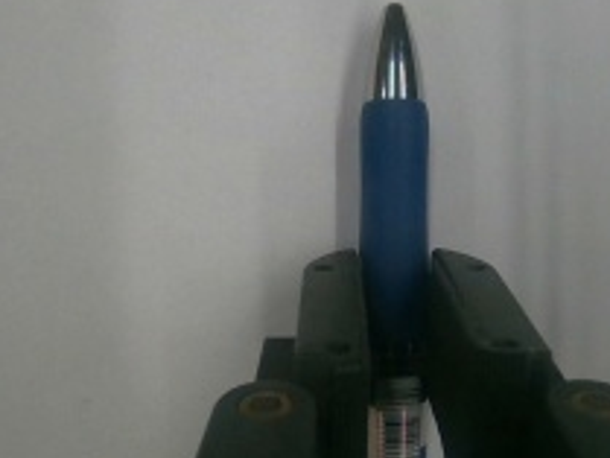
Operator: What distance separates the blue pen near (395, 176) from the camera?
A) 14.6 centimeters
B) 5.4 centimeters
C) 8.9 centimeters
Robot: C
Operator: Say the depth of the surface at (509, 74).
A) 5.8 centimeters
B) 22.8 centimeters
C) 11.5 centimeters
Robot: C
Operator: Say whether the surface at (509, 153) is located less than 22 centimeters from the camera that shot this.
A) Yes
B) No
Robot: A
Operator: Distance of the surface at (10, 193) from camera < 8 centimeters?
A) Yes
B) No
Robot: B
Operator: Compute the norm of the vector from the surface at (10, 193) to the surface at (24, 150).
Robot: 0.8 centimeters
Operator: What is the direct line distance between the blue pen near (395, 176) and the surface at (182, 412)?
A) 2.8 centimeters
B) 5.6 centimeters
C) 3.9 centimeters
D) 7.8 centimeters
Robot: B
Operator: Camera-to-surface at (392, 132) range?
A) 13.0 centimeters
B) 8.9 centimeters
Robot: B
